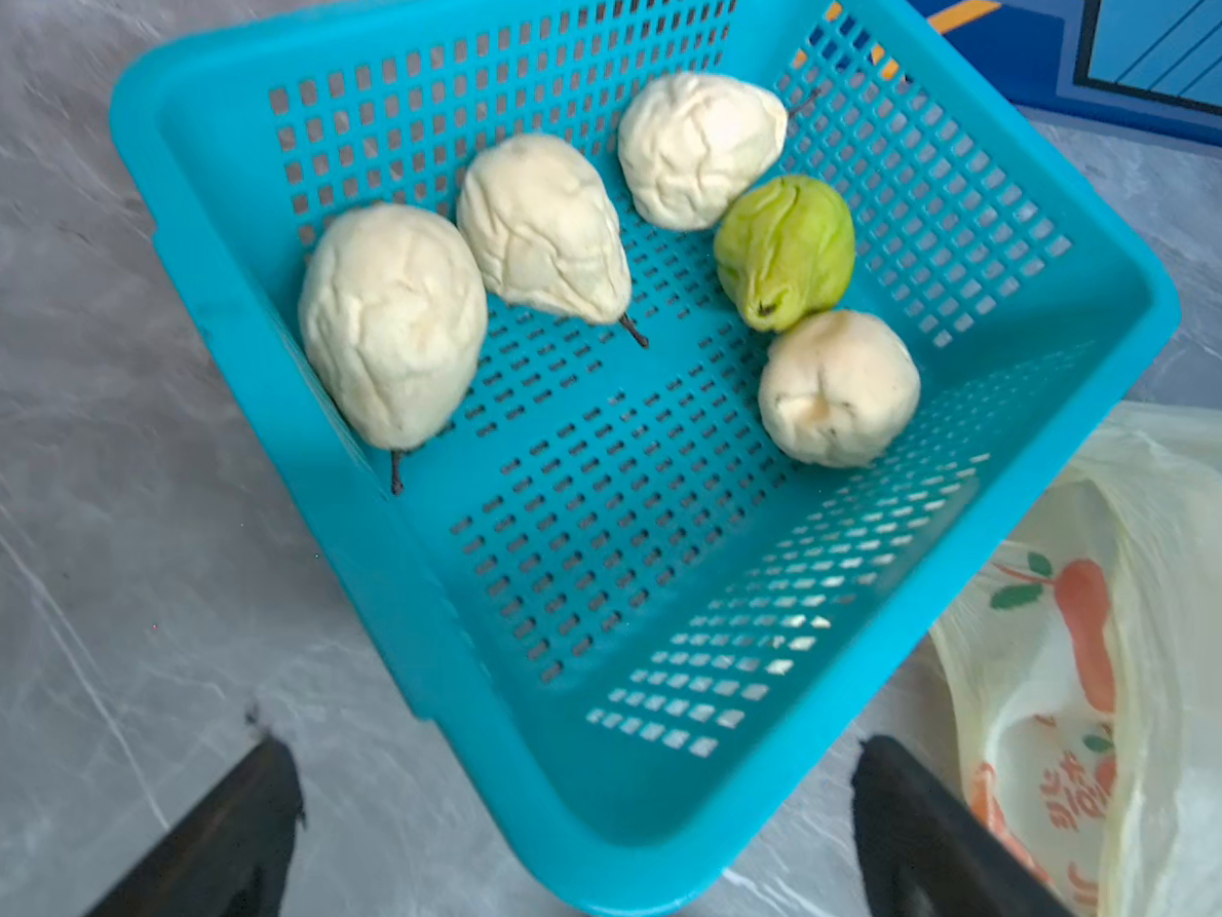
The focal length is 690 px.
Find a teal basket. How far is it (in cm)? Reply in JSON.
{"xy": [640, 605], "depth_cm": 28.1}
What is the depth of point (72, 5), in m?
0.340
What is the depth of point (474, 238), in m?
0.298
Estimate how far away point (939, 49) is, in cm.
34.2
